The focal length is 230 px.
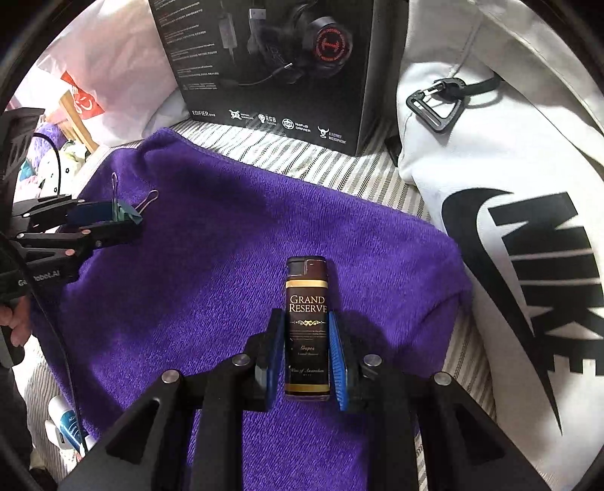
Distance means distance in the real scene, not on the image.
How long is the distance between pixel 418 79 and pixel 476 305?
142mm

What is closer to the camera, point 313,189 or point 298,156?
point 313,189

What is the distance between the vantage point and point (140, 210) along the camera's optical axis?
0.547 ft

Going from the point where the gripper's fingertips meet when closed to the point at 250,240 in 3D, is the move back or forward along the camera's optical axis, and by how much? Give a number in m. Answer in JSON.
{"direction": "forward", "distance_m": 0.019}

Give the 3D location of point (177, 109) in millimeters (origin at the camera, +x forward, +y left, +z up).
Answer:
(213, 162, 183)

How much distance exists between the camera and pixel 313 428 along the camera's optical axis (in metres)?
0.101

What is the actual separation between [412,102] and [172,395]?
17.8cm

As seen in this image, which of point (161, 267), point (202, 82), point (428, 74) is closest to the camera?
point (428, 74)

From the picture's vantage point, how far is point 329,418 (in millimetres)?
103

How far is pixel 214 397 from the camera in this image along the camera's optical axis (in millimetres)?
57

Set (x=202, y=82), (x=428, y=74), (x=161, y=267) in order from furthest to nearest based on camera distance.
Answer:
(x=202, y=82), (x=161, y=267), (x=428, y=74)

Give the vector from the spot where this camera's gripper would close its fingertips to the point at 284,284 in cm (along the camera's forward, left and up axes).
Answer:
(0.7, 1.4, 2.0)

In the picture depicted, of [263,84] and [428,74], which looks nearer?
[428,74]

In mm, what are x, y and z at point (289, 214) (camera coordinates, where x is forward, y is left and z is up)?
(135, 10, 25)

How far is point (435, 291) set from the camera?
0.100 meters

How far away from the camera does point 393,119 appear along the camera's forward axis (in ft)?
0.663

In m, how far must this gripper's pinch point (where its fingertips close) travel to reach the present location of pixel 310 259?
0.035

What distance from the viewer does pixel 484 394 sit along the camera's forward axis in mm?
102

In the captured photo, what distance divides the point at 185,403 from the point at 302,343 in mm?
66

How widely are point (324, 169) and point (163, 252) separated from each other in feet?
0.473

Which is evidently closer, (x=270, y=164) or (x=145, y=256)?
(x=145, y=256)

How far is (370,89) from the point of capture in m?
0.130

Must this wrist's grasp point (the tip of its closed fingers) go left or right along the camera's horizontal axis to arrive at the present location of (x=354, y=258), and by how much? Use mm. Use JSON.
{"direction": "right", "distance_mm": 26}

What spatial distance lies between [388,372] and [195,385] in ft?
0.221

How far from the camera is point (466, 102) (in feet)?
0.269

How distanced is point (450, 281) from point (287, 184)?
10.1 centimetres

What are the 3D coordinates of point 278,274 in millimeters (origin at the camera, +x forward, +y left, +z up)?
(139, 17, -10)
